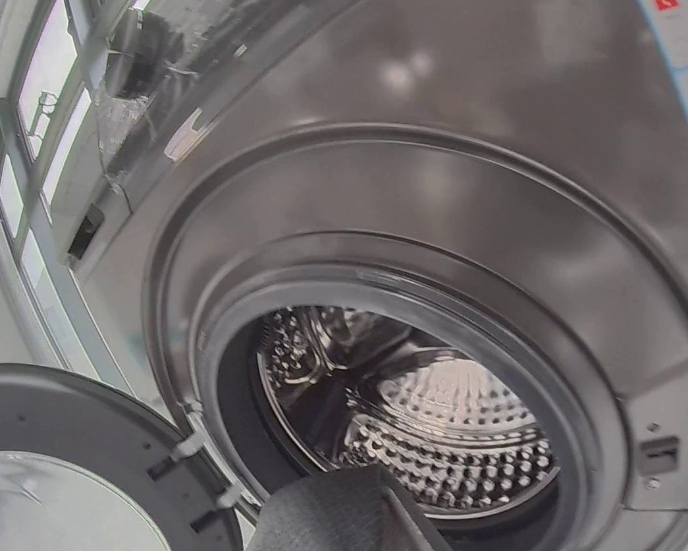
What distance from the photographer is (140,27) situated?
15.8 centimetres

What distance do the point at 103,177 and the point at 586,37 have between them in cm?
29.7

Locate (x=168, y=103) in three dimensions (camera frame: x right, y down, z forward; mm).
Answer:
(-101, -101, 175)

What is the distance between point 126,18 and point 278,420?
392mm

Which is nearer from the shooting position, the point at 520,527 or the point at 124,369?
the point at 520,527

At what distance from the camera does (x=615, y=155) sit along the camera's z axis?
3.73 inches

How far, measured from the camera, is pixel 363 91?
13.0cm

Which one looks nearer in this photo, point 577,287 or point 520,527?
point 577,287

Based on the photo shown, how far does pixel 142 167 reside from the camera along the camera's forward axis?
0.209 metres

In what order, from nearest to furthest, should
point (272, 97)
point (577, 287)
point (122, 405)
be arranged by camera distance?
point (577, 287) < point (272, 97) < point (122, 405)

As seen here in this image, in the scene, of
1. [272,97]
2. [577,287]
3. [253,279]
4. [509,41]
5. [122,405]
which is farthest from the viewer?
[122,405]

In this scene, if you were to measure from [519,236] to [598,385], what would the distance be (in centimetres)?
8.1

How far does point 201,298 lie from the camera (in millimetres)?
249

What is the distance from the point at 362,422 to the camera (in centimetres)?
57.4

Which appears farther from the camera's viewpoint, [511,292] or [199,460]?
[199,460]

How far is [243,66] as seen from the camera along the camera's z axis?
149 mm

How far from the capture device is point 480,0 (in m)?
0.097

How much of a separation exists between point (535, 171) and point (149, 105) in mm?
209

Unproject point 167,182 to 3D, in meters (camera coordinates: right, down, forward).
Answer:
(-0.113, -0.061, 0.204)

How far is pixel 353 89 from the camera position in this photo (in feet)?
0.431

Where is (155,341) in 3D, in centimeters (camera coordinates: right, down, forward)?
(-18.1, 6.1, 29.8)

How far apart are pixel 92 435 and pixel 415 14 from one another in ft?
1.292
